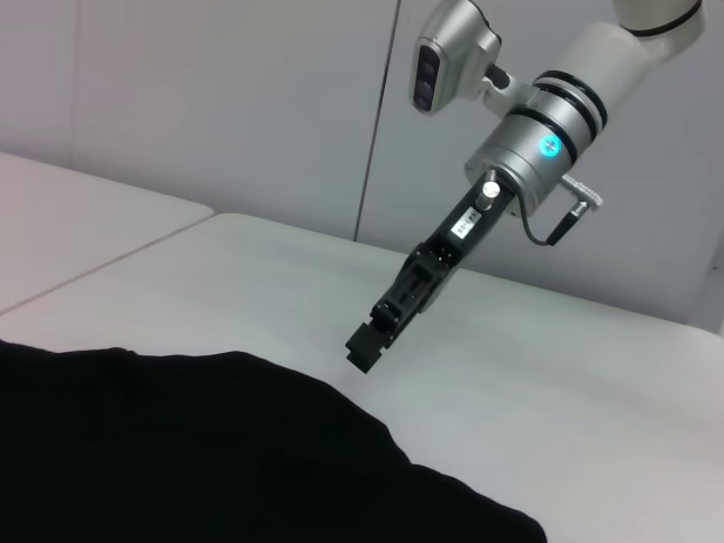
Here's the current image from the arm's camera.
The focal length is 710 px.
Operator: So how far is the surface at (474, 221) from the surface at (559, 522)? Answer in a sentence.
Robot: Measured point to point, the surface at (474, 221) and the surface at (559, 522) are 179 millimeters apart.
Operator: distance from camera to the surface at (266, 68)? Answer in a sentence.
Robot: From the viewpoint of this photo, the surface at (266, 68) is 829 millimeters away.
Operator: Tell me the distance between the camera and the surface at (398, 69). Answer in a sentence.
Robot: As far as I can tell, the surface at (398, 69) is 801 millimeters from the camera.
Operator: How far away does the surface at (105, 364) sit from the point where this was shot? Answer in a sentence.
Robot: The surface at (105, 364) lies at roughly 454 millimeters from the camera.
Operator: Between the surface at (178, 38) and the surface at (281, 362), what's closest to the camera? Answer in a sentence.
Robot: The surface at (178, 38) and the surface at (281, 362) differ in depth, and the closer of them is the surface at (281, 362).
